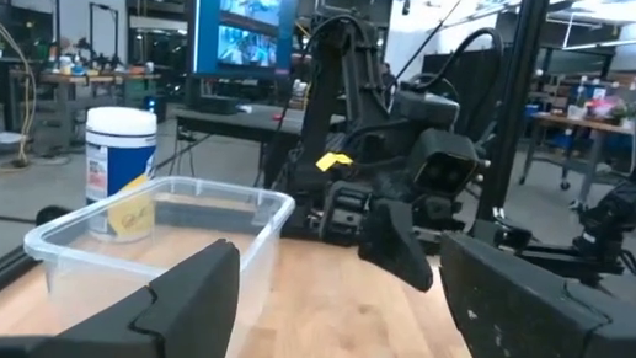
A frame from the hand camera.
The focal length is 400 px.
Is the surface at (596, 321) or is the surface at (295, 292) the farther one from the camera? Reply in plain English.
Of the surface at (596, 321) and the surface at (295, 292), the one farther from the camera is the surface at (295, 292).
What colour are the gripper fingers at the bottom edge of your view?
Black
Estimate how far the surface at (554, 208) lies from the surface at (295, 292) in the physical scene. Reply in plain English.
The estimated distance from the surface at (554, 208) to the surface at (295, 292) is 4302 mm.
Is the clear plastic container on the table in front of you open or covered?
The clear plastic container is open, with no lid on it.
Distance between the can at (121, 161) and the surface at (596, 321) please
Reply in plain English.
The distance of the can at (121, 161) from the surface at (596, 321) is about 642 mm.
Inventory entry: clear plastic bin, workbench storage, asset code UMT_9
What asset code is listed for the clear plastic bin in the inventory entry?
UMT_9
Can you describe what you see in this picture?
A wooden tabletop holds a clear plastic bin and a white and blue canister, with black gripper fingers in the foreground, a black robot arm facing them, and a workshop with tables and a screen behind.
